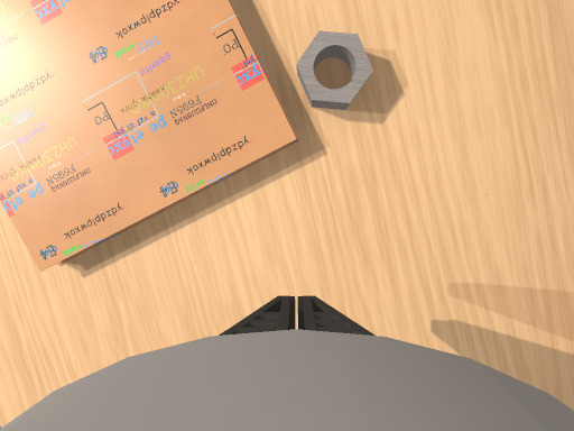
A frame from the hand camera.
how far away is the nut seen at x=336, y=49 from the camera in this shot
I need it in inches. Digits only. 6.7
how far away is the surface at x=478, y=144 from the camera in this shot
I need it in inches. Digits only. 7.2
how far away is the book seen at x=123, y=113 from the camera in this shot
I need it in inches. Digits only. 7.0
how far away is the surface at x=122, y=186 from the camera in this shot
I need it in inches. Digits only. 7.1
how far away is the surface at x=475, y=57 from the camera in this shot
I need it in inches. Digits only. 7.0
